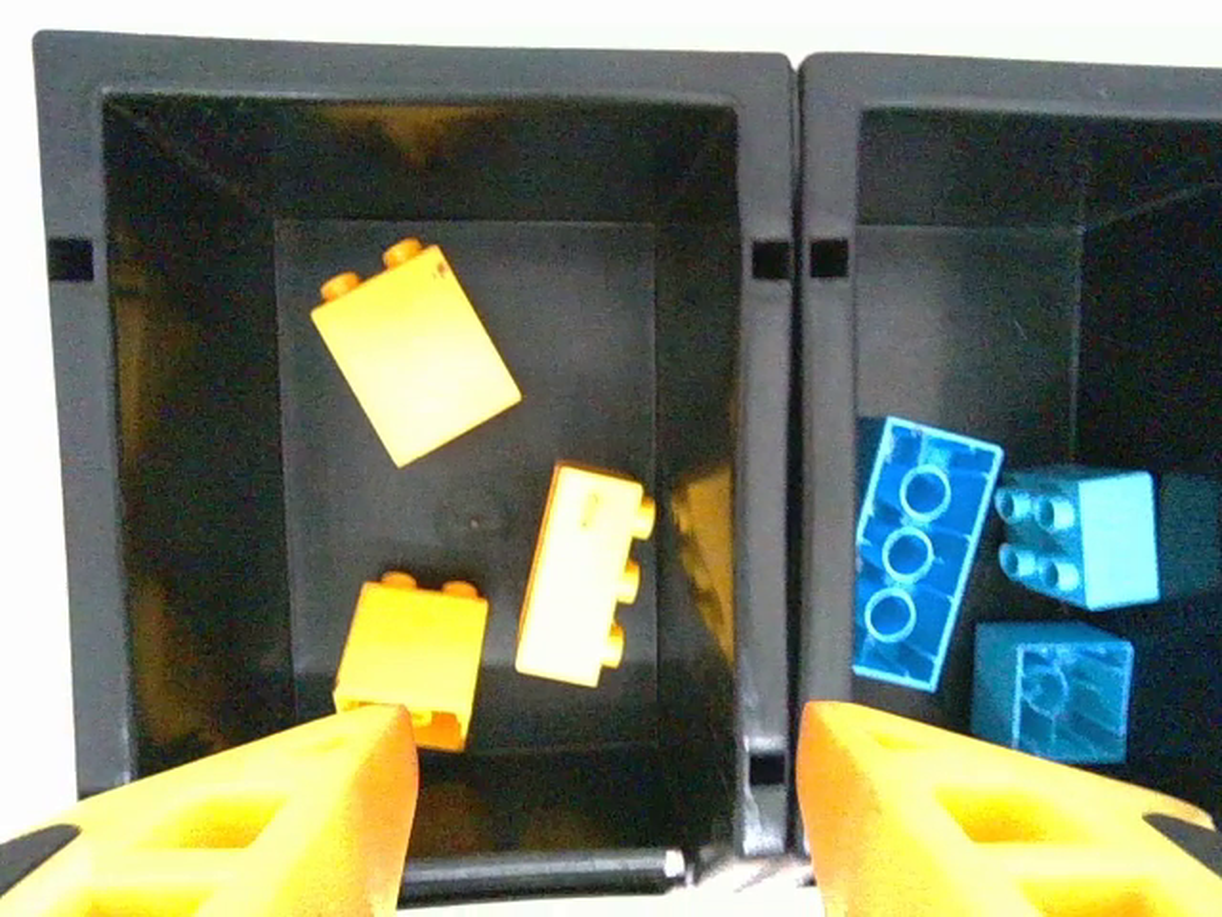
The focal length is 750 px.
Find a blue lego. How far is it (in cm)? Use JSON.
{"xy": [930, 478], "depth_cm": 19.0}
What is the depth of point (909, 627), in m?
0.188
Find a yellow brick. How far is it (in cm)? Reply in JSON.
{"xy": [413, 352], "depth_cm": 16.4}
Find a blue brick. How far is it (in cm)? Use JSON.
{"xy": [1079, 545], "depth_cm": 18.4}
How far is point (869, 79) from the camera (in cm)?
12.3
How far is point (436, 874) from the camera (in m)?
0.164
